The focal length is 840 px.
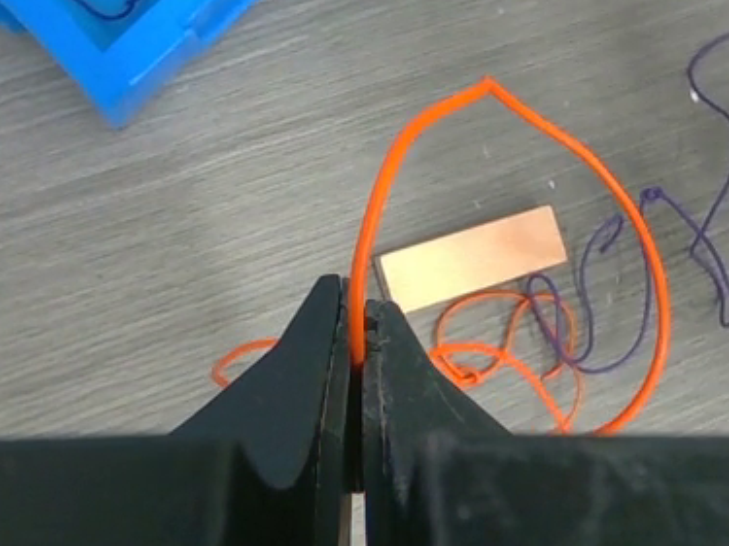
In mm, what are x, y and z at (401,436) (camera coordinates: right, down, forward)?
(4, 15, 81)

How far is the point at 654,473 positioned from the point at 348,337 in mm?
83

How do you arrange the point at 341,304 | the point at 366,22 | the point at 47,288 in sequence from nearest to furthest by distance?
the point at 341,304 → the point at 47,288 → the point at 366,22

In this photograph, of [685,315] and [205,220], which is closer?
[205,220]

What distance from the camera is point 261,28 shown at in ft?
1.115

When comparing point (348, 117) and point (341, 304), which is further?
point (348, 117)

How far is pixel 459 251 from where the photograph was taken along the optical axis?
33.5 cm

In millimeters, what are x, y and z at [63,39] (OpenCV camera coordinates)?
(-91, -70, 249)

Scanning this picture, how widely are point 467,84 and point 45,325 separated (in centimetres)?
19.6

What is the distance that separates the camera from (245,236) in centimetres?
33.6

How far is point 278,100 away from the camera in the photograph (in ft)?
1.116

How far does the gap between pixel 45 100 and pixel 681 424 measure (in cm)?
29.5

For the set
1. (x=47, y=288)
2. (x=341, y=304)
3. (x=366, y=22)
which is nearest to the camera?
(x=341, y=304)

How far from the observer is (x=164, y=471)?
1.35 inches

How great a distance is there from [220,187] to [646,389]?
0.197m

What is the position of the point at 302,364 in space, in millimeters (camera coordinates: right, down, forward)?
(-8, 11, 104)

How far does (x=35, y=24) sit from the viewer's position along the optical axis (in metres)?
0.239

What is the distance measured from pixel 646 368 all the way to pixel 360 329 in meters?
0.272

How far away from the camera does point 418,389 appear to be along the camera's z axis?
0.315ft

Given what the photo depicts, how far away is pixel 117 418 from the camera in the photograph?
32.7cm

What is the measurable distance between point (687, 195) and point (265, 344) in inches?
7.66

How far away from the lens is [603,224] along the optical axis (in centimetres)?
35.9

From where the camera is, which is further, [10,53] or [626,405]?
[626,405]
